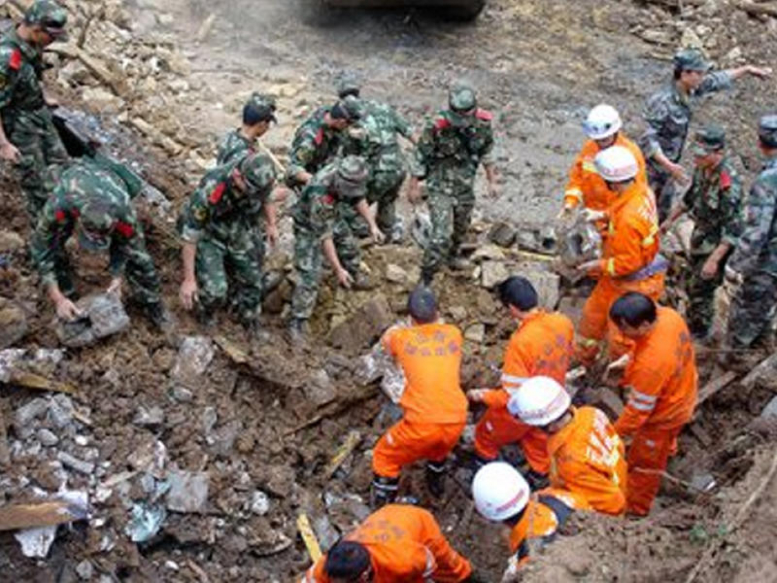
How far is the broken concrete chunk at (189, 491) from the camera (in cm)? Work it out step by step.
Edge pixels: (166, 493), (208, 493)
True span ~ 26.2 cm
Span in pixels = 208 - 166 = 42 px
Focal length ~ 1020 px
Depth = focal length * true span / span in pixels = 1020 * 26.2 / 42 = 636.3 cm
